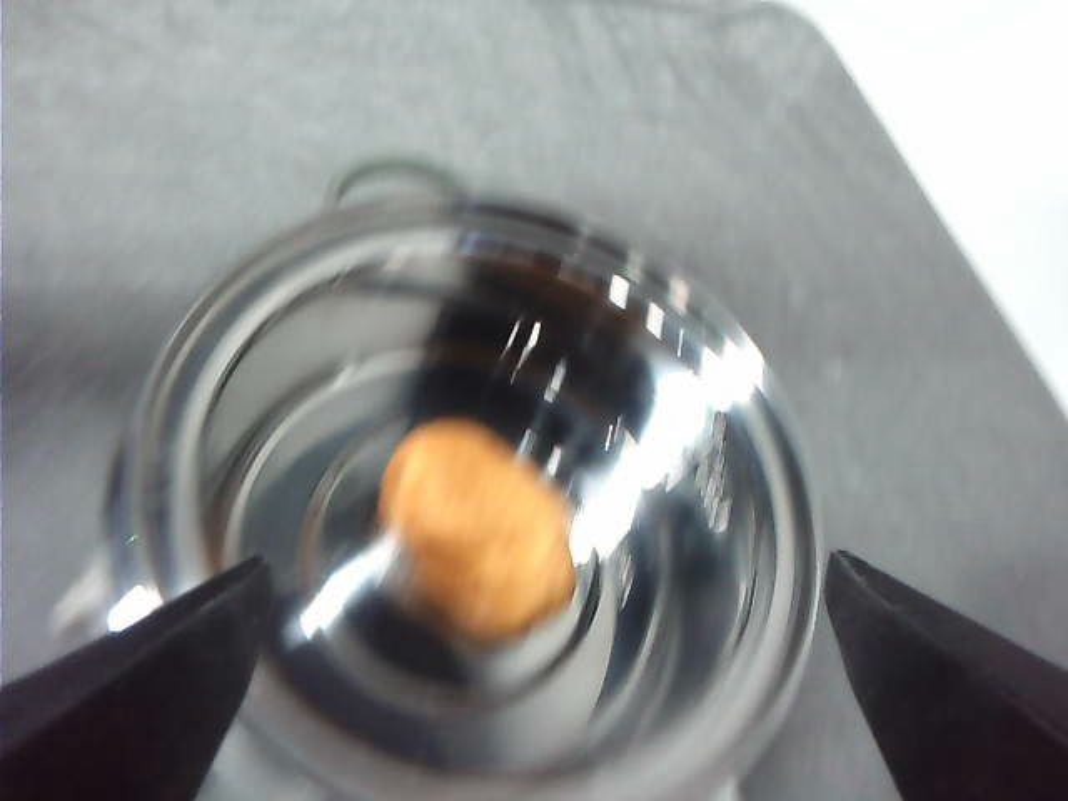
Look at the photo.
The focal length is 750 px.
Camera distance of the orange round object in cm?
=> 28.1 cm.
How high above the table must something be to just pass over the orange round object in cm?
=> 10.3 cm.
